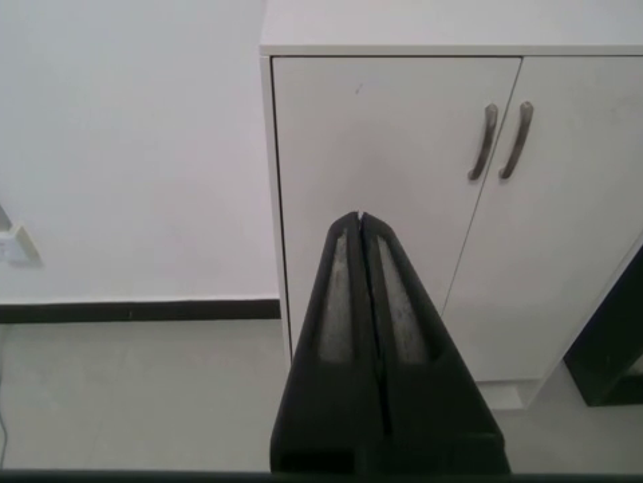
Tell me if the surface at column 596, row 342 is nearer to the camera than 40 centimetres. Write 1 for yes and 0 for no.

0

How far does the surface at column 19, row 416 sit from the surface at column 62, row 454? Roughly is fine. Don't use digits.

fourteen centimetres

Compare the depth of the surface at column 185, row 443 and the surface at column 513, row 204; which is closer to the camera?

the surface at column 513, row 204

